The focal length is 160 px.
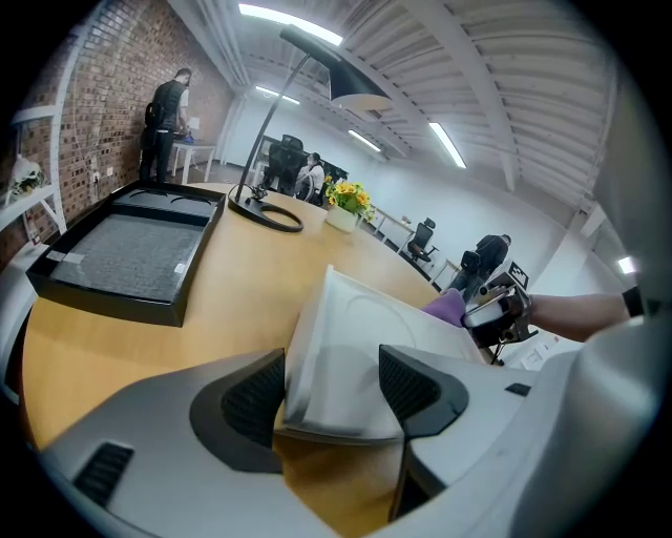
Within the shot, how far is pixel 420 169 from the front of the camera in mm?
3715

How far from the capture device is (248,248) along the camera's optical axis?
26.2cm

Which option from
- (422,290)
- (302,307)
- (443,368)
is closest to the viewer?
(443,368)

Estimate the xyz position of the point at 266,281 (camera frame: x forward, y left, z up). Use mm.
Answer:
(223, 103, -21)

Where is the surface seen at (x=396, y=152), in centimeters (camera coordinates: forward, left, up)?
(441.2, -200.6, 378.5)

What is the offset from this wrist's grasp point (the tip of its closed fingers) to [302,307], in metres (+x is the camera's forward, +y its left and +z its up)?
(0.106, 0.054, -0.003)

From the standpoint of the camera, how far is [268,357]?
8.8cm

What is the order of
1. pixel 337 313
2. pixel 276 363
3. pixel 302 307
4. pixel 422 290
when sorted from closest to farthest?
1. pixel 276 363
2. pixel 337 313
3. pixel 302 307
4. pixel 422 290

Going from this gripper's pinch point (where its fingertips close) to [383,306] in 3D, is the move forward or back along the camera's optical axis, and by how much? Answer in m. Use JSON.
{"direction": "forward", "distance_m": 0.049}

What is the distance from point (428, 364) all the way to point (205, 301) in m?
0.21

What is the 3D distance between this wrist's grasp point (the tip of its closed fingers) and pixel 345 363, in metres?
0.02

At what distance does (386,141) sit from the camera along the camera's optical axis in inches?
147.27

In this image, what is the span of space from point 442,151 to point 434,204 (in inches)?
50.79

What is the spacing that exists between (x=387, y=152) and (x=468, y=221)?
12.040 ft

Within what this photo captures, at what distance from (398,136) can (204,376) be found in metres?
5.54

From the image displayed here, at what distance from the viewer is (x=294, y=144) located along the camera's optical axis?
61.34 inches

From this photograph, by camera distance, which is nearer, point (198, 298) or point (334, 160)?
point (198, 298)

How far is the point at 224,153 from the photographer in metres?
3.71

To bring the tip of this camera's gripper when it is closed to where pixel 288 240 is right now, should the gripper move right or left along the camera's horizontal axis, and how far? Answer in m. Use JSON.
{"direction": "left", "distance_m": 0.118}

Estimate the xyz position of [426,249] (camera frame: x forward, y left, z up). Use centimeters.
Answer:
(341.6, -213.4, 40.9)

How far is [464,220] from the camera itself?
275.0 cm

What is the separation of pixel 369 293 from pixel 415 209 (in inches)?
173.80

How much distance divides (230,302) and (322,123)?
5725 mm

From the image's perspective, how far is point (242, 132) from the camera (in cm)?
352.0

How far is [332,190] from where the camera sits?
1.922ft

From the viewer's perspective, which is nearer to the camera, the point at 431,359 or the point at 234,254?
the point at 431,359
